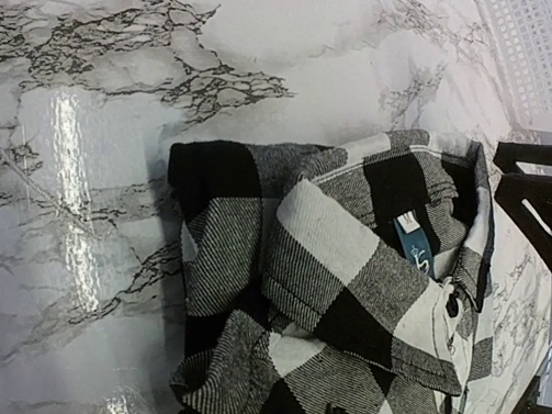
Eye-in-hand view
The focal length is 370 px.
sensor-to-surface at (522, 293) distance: 39.8 cm
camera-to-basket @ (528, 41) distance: 36.1 cm
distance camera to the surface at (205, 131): 15.2 cm
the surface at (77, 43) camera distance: 12.0 cm
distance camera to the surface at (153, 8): 14.0 cm
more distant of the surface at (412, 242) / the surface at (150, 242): The surface at (412, 242)
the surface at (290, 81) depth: 18.2 cm
